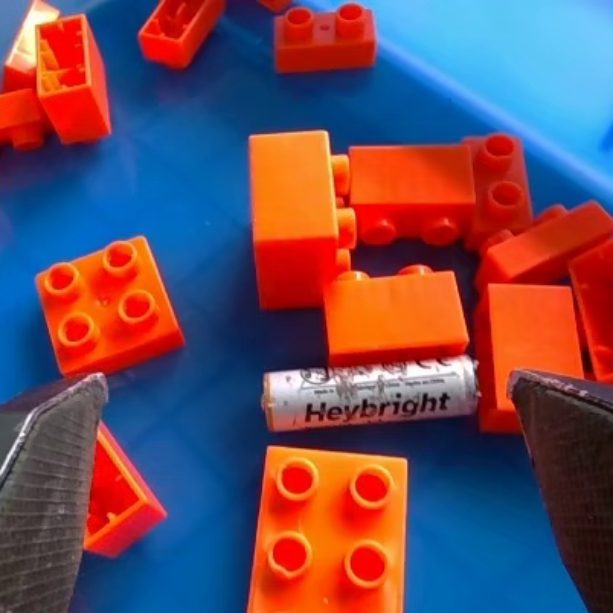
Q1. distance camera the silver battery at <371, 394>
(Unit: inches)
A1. 5.4 in

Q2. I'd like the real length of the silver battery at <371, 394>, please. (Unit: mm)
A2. 49 mm

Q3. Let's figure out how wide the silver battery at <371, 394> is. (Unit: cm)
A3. 1.3 cm

